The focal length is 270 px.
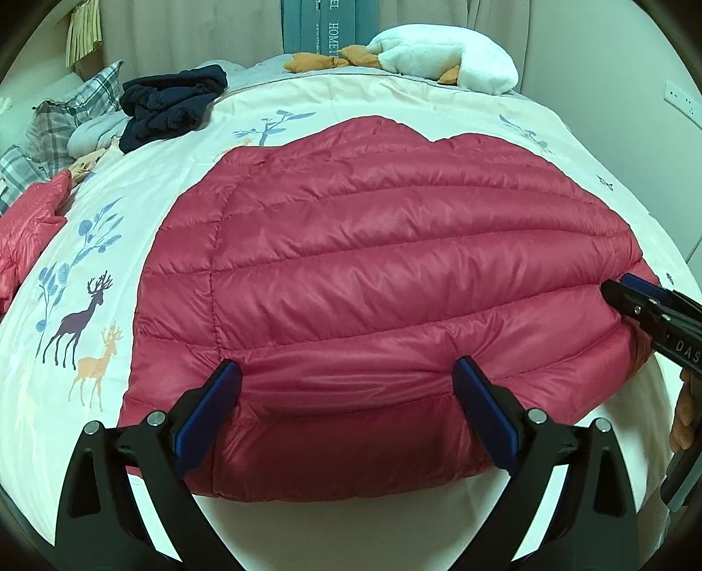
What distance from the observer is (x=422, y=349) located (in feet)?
0.328

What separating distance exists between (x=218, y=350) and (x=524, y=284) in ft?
0.452

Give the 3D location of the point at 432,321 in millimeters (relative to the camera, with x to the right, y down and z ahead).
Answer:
(33, 14, 104)

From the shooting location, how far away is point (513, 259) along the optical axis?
101 millimetres

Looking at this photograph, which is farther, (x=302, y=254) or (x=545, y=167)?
(x=545, y=167)

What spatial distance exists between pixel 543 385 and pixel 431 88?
0.720m

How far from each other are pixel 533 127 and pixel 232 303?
87.2 cm

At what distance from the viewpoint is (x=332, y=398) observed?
0.098 m

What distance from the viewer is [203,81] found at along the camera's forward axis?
1.490 feet

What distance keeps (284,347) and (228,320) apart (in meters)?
0.027

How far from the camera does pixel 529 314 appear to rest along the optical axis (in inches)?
3.99

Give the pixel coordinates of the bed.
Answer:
[110, 264]

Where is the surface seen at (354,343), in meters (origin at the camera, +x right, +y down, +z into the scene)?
(0.002, 0.022, 0.103)

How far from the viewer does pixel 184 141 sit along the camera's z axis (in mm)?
447

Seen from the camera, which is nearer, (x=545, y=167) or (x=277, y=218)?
(x=277, y=218)

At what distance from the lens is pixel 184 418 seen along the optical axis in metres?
0.065

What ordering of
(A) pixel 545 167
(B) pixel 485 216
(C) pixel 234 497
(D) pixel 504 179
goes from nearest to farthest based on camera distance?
(C) pixel 234 497 → (B) pixel 485 216 → (D) pixel 504 179 → (A) pixel 545 167

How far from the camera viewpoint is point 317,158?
156 millimetres
